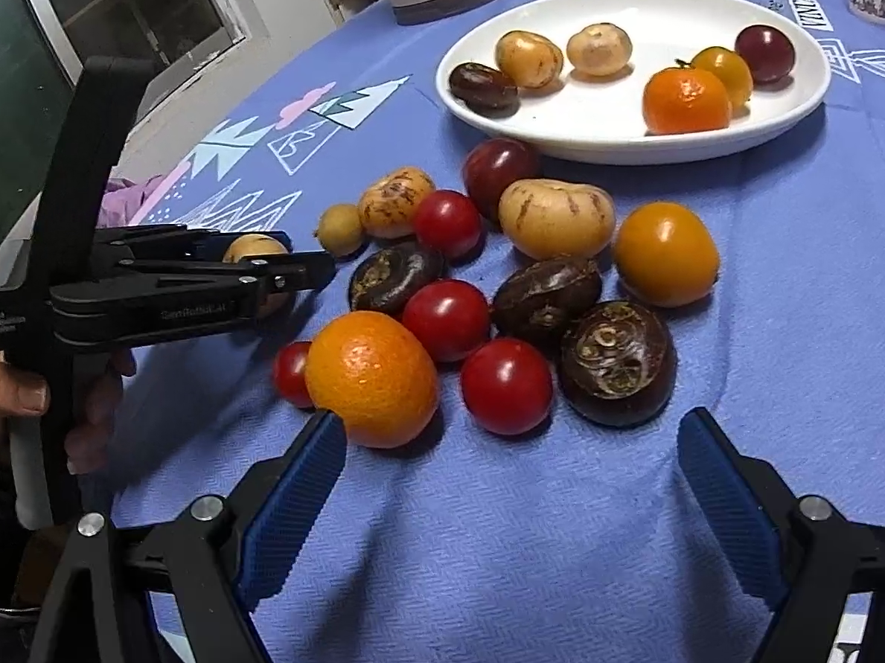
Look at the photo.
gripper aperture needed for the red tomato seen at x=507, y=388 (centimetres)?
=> 2.9 centimetres
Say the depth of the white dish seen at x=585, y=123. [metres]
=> 0.250 metres
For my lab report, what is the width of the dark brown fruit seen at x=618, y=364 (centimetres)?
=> 3.7 centimetres
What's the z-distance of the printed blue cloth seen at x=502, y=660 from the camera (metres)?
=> 0.101 metres
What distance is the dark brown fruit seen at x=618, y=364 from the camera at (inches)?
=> 5.4 inches
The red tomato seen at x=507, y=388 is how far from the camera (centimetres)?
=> 13.8 centimetres
